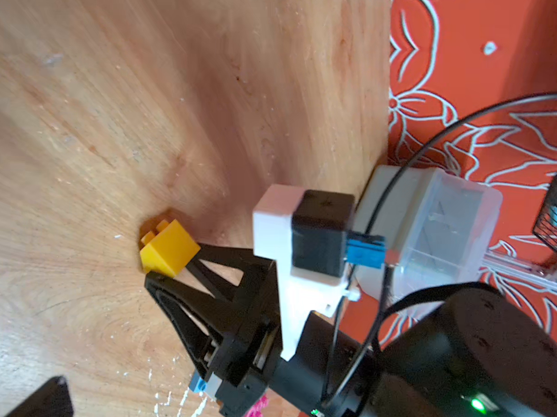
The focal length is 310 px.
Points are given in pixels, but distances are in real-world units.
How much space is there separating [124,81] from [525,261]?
1062 mm

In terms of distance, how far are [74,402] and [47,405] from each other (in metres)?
0.169

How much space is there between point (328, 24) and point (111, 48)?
0.271m

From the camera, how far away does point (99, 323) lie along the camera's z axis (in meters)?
0.199

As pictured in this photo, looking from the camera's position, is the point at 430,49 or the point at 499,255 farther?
the point at 499,255

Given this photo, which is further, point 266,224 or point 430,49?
point 430,49

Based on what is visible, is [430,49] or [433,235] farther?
[433,235]

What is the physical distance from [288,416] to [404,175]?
1.821ft

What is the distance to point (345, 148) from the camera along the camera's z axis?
0.524 metres

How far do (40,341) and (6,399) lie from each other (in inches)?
1.40

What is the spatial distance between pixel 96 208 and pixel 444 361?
212 mm

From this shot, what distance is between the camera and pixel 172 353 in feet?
0.923

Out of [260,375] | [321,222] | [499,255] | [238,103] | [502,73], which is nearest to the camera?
[321,222]

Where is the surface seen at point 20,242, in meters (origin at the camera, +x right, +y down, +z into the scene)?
(-0.138, 0.017, 0.142)

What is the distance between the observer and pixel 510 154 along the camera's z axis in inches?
26.51

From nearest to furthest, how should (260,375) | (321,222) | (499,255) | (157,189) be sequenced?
(321,222) < (260,375) < (157,189) < (499,255)

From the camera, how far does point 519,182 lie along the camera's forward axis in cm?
72.0

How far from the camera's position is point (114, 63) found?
16.4cm

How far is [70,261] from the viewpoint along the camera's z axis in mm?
169

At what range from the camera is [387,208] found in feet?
2.130

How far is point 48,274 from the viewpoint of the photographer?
0.159 m

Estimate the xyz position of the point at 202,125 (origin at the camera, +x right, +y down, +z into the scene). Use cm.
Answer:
(-6.0, -6.1, 23.7)

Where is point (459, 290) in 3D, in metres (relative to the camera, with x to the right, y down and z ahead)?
(0.100, 0.045, 0.198)
